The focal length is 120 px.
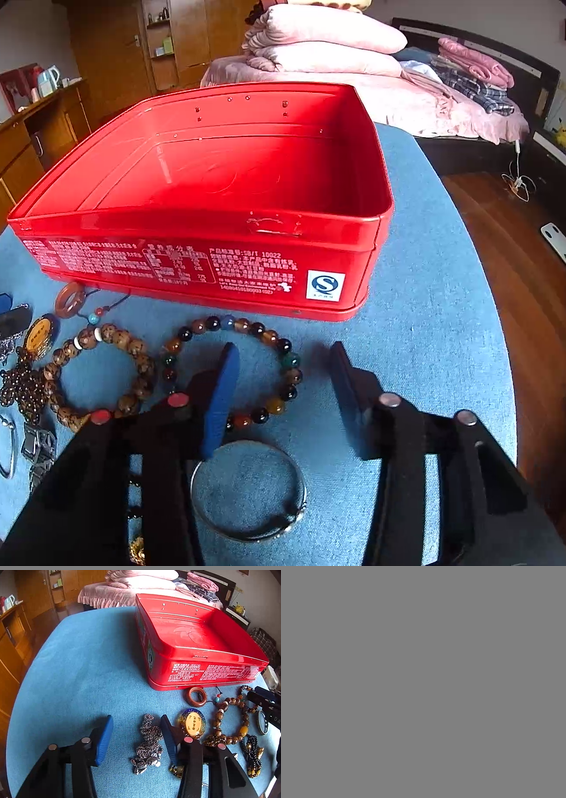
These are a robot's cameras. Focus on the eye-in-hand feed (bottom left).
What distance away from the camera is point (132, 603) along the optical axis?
2.393ft

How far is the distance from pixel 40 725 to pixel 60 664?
0.11 meters

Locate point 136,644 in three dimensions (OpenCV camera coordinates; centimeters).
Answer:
(-0.7, -6.9, 19.8)

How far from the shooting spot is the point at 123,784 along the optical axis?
0.268 ft

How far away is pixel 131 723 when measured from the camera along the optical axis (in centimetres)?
12.1

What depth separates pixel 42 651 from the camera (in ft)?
0.61

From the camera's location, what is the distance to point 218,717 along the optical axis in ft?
0.39

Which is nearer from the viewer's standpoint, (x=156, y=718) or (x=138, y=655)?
(x=156, y=718)

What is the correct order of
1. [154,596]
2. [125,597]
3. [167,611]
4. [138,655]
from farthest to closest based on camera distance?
1. [125,597]
2. [167,611]
3. [154,596]
4. [138,655]

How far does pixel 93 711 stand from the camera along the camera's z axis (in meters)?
0.12

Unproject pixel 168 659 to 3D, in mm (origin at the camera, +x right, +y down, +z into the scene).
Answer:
(25, -22, 103)

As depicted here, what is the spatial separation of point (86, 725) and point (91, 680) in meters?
0.06

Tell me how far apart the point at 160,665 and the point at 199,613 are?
28.5cm

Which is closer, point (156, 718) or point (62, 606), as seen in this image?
point (156, 718)

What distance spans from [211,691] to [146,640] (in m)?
0.12

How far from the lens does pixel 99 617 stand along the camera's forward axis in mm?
266

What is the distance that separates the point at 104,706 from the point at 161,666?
77 millimetres

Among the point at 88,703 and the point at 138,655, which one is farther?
the point at 138,655

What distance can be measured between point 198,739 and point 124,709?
9.1 centimetres

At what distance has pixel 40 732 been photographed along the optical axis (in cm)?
9.8

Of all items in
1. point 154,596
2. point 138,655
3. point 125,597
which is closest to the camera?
point 138,655

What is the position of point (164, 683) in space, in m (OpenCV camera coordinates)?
(0.027, 0.000, 0.133)

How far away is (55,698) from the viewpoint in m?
0.13
